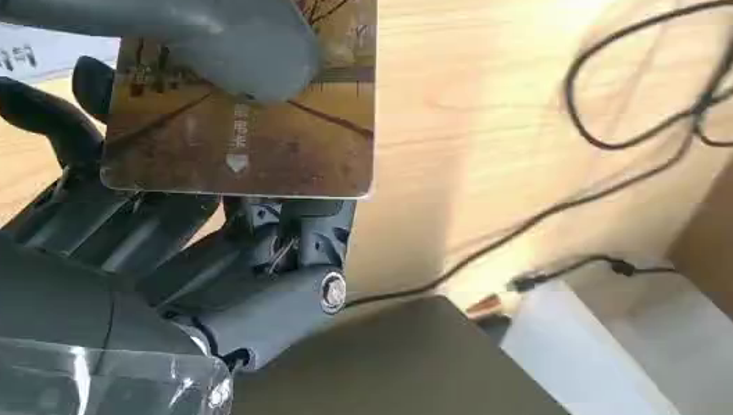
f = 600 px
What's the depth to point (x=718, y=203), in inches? 25 inches.
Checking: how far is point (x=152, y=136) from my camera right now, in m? 0.12 metres.
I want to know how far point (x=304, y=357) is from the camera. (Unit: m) 0.47 metres.
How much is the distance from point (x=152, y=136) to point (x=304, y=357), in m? 0.38 metres.
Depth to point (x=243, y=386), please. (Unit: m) 0.45 metres.
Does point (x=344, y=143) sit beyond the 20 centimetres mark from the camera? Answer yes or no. No.
